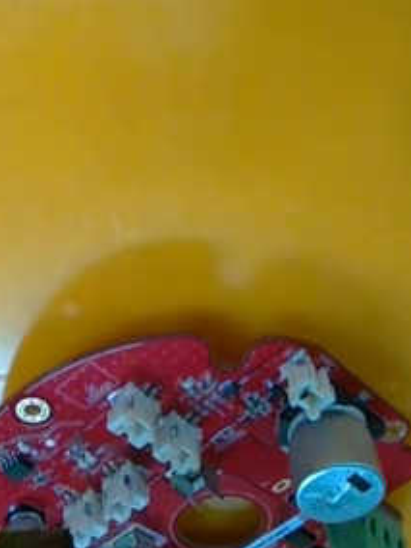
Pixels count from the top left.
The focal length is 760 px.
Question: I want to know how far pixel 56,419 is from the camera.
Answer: 0.145 m

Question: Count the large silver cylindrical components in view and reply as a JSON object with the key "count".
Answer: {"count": 1}

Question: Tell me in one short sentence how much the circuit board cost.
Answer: I can't tell the circuit board's cost from the photo.

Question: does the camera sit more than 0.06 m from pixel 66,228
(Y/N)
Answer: Y

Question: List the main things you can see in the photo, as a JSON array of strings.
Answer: ["red circuit board", "white connectors", "silver cylindrical component", "green connector", "yellow surface"]

